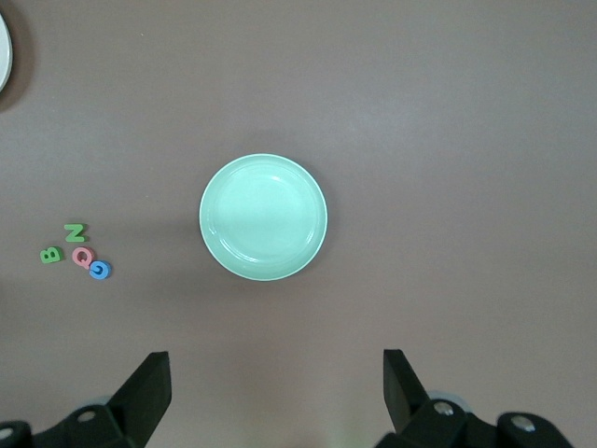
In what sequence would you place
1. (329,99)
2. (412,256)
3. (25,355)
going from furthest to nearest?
1. (25,355)
2. (412,256)
3. (329,99)

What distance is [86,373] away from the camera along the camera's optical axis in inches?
25.00

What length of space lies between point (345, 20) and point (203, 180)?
1.066 feet

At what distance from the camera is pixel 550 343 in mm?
609

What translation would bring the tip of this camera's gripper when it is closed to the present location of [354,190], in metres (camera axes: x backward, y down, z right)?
(-0.411, -0.115, 0.097)

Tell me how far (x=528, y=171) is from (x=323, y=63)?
0.36 meters

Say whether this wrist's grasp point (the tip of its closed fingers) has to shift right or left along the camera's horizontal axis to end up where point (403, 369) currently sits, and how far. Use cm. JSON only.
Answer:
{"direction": "right", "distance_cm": 4.7}

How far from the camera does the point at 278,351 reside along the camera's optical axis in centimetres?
62.1

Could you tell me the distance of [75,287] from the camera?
2.000 ft

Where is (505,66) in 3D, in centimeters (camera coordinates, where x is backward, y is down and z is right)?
(-53.9, -23.9, 30.8)

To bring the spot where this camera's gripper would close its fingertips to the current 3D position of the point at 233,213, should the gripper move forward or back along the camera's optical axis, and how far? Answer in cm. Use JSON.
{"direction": "forward", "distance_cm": 41.5}

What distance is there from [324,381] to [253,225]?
300 millimetres

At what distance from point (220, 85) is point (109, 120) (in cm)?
18.5

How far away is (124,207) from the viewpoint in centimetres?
58.5

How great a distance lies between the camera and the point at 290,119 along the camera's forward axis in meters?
0.56

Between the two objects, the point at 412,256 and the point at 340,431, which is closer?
the point at 412,256

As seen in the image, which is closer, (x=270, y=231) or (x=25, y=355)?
(x=270, y=231)

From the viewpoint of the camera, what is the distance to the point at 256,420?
64.4 cm

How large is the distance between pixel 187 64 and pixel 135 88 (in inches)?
3.54

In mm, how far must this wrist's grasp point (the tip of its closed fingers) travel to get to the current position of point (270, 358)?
492

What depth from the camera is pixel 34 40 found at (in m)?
0.55

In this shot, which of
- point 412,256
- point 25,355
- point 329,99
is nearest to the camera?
point 329,99

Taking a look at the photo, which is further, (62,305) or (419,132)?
(62,305)

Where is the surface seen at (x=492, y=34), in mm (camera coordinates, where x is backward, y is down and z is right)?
(-532, -285, 286)

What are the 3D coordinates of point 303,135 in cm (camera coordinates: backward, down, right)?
(-56.2, -14.0, 0.5)

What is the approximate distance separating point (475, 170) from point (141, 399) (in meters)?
0.57

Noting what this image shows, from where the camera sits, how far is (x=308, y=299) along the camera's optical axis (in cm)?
60.4
